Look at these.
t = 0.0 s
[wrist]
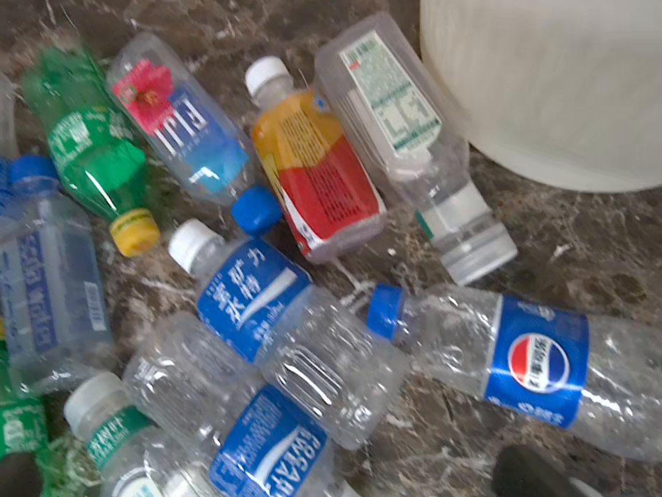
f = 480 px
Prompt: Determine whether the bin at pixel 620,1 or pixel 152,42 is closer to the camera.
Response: the bin at pixel 620,1

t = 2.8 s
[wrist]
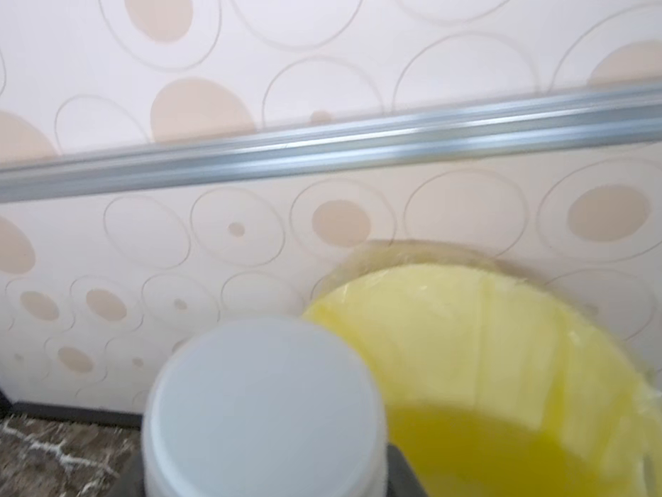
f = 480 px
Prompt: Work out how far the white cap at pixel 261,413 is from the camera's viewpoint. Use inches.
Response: 2.7 inches

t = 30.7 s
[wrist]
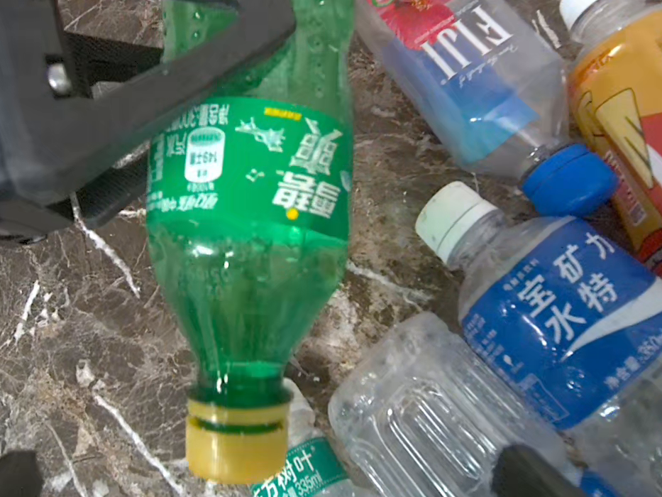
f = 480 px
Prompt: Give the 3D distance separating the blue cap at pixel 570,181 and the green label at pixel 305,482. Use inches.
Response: 6.1 inches

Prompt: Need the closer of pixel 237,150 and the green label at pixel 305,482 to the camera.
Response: pixel 237,150

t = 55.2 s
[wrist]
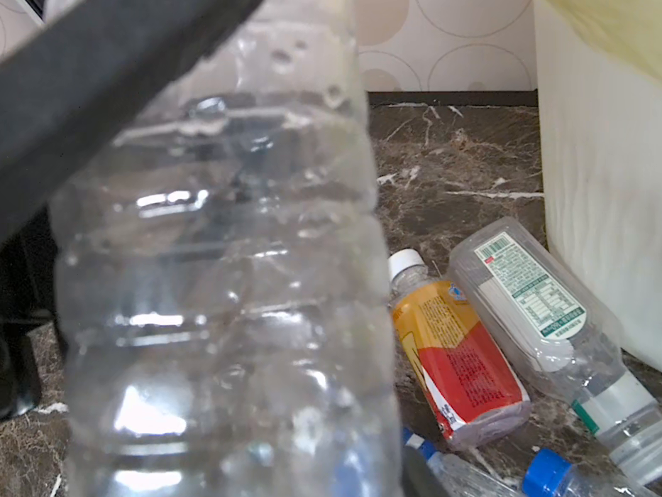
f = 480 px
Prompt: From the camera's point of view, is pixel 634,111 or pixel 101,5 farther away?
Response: pixel 634,111

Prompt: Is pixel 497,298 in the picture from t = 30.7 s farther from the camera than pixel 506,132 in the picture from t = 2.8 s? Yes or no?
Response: no

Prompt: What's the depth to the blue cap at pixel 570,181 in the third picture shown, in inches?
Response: 8.1 inches

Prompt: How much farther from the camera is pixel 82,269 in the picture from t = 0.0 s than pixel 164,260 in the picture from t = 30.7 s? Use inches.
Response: 7.5 inches

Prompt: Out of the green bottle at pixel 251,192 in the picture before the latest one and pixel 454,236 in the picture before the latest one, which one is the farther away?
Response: pixel 454,236 in the picture before the latest one

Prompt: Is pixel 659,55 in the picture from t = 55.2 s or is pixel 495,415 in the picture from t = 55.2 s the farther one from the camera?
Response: pixel 495,415 in the picture from t = 55.2 s

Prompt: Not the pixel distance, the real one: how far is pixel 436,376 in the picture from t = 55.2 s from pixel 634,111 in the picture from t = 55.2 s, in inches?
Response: 7.7 inches

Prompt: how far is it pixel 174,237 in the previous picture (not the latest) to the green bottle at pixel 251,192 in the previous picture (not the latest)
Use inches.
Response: 0.9 inches

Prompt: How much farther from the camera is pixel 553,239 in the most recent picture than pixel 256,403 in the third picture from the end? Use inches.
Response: 11.4 inches

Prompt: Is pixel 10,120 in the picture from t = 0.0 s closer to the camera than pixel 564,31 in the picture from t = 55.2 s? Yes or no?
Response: no

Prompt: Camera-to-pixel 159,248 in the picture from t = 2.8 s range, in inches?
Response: 21.0 inches

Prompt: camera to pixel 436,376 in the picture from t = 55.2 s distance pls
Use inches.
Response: 13.1 inches

